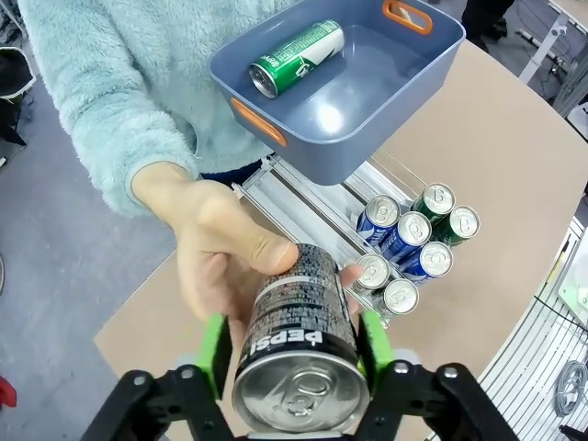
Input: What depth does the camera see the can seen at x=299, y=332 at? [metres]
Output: 0.110 metres
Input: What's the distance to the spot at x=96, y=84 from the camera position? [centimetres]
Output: 32.3 centimetres
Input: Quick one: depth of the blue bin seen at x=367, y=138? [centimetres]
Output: 31.8 centimetres
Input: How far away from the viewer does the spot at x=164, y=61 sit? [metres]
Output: 0.382 metres
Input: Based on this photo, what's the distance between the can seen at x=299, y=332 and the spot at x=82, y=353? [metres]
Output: 1.835 metres
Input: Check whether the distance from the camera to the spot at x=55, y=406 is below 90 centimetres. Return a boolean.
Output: false
